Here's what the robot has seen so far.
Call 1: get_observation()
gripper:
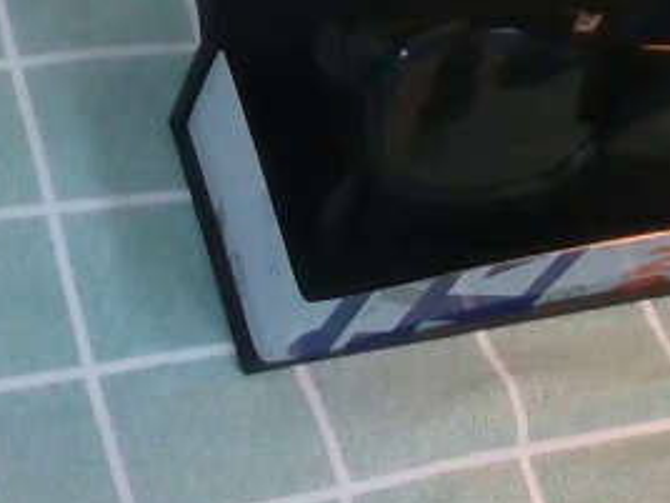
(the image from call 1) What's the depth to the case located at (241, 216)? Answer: 0.34 meters
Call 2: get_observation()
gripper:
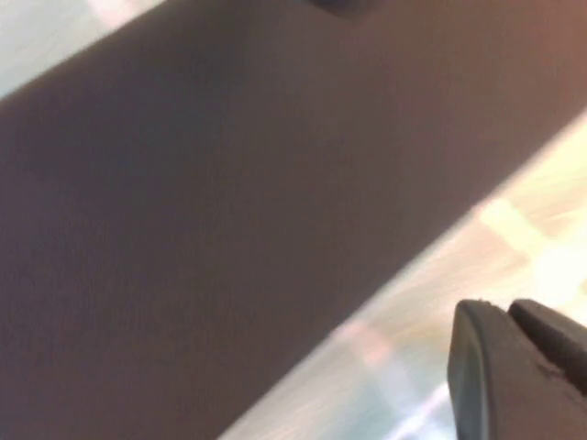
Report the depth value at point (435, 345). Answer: 0.14 meters
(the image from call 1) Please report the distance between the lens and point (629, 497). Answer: 0.35 meters
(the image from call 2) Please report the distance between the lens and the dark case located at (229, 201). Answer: 0.14 meters
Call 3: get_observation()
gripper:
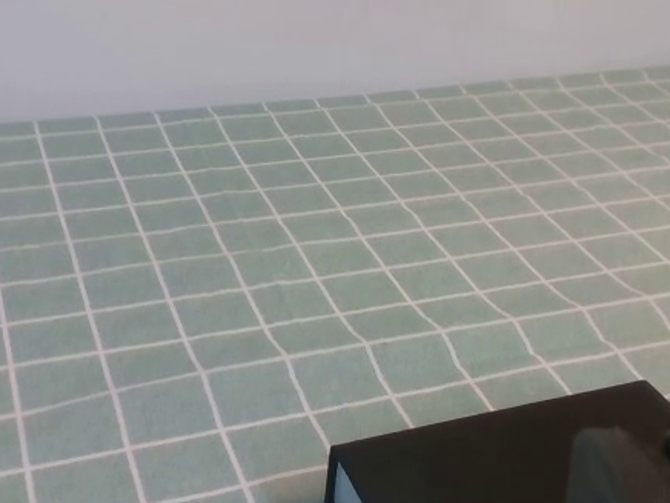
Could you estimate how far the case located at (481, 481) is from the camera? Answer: 0.40 meters
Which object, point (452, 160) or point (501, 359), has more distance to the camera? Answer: Point (452, 160)
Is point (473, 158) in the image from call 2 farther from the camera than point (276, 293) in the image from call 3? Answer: No
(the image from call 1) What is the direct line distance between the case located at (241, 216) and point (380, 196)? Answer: 0.03 meters
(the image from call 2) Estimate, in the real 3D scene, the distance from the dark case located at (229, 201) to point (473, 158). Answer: 0.07 meters
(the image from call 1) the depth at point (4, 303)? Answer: 0.33 meters
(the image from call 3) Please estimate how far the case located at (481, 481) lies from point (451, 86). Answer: 0.53 meters
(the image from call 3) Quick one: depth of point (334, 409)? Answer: 0.49 meters
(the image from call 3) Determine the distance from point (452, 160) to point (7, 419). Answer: 0.41 meters
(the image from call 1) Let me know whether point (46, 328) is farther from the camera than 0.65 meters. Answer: No
